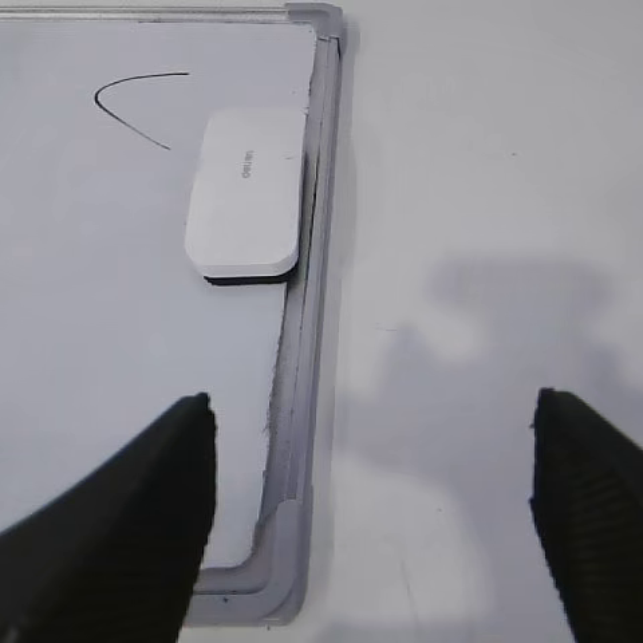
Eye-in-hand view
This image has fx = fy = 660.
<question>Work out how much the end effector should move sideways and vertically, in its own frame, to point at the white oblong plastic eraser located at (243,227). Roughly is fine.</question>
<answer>7 centimeters to the left, 4 centimeters down</answer>
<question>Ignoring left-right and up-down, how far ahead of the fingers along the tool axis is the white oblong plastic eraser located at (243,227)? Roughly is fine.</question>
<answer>24 centimeters</answer>
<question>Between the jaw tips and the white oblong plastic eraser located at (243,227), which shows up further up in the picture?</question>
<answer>the white oblong plastic eraser located at (243,227)</answer>
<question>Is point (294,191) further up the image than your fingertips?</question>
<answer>yes</answer>
